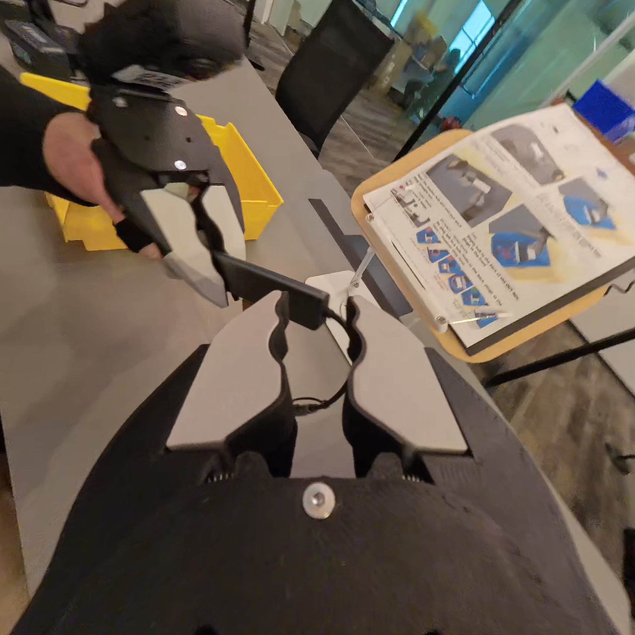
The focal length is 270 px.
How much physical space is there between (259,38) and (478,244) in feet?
15.308

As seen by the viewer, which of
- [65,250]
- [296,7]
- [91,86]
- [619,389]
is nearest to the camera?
[91,86]

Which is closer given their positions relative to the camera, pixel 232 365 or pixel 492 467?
pixel 492 467

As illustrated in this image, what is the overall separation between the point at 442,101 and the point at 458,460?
2.028m

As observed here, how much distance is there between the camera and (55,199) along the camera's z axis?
1.045ft

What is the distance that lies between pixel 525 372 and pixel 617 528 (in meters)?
1.252

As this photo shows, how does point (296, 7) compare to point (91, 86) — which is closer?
point (91, 86)

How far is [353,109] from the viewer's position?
3.865 meters

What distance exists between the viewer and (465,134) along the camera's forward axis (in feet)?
1.434

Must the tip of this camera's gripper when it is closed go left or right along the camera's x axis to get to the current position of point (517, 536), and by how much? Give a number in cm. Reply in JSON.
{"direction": "right", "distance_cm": 3.6}

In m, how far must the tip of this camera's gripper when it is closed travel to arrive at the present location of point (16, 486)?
0.314

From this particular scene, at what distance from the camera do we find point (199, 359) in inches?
3.35

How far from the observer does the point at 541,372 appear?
247.4cm

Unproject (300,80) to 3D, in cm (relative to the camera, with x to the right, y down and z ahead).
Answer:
(-7.8, -106.7, 120.2)

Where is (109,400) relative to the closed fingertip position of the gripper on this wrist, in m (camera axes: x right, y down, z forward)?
(-0.227, 0.100, 0.147)

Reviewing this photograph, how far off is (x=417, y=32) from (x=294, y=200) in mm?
6433

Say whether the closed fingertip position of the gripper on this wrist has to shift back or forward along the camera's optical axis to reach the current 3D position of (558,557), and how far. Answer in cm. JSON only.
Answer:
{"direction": "back", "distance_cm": 9.7}

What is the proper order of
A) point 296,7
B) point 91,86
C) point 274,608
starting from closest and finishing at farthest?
point 274,608, point 91,86, point 296,7

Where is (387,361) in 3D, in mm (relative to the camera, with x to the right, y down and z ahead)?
(23, 14, 86)

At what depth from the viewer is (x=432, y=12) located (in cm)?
459.8

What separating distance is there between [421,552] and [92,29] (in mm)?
265

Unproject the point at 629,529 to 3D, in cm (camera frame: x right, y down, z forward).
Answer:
(213.3, 145.1, 181.9)

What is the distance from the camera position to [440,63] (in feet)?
15.110

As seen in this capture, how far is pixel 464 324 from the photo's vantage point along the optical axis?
1.217 ft

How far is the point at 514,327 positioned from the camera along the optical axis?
0.363 metres

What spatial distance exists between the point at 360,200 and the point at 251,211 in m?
0.183

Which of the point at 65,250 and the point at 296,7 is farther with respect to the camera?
the point at 296,7
